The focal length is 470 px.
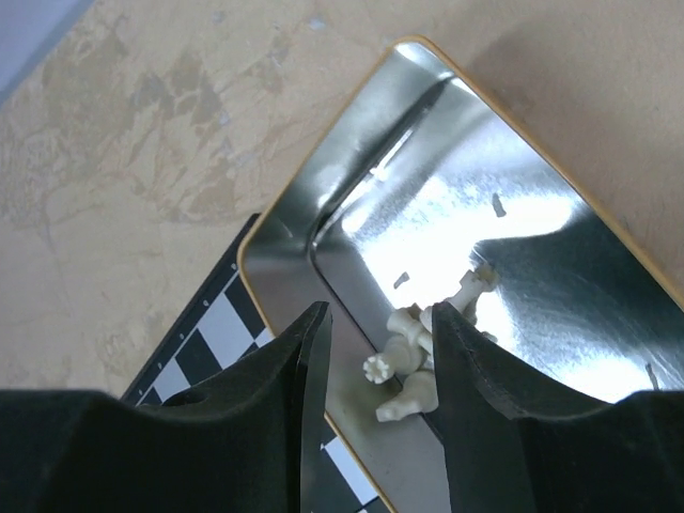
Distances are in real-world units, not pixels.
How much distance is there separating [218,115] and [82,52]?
0.487 ft

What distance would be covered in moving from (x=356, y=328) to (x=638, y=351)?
4.55 inches

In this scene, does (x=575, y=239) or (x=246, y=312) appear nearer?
(x=575, y=239)

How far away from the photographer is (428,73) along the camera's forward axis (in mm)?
167

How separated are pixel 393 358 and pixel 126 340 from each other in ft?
0.766

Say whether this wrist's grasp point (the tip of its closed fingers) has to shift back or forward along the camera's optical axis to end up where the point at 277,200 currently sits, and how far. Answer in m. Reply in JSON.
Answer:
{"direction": "forward", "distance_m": 0.030}

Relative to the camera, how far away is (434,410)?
197 millimetres

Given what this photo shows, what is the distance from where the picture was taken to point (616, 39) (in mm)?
149

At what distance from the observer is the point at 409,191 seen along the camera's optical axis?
197mm

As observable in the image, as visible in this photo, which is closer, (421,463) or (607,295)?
(607,295)

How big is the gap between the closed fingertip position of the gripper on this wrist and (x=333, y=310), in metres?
0.069

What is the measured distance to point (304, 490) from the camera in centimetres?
9.6

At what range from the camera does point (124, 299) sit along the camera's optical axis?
0.338 meters

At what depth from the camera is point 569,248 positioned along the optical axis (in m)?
0.160

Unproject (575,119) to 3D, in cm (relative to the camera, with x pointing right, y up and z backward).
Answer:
(8.3, 4.9, -15.9)

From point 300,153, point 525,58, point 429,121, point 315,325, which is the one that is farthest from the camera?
point 300,153

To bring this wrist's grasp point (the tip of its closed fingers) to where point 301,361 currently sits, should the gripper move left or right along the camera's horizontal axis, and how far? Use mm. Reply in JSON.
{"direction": "left", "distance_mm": 21}

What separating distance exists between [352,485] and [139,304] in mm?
197

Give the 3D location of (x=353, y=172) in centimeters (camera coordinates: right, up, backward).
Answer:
(0.5, 3.6, -19.9)

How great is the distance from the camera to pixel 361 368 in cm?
20.0

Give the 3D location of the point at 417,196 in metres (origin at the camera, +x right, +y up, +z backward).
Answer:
(0.032, 0.025, -0.195)

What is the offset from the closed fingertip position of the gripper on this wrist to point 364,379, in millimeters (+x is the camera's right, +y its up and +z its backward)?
(-3, -35, -47)

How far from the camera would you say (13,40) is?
0.382m

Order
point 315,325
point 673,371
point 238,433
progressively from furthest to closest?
point 673,371
point 315,325
point 238,433

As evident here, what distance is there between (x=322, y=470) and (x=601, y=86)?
0.662 feet

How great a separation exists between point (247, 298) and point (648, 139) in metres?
0.188
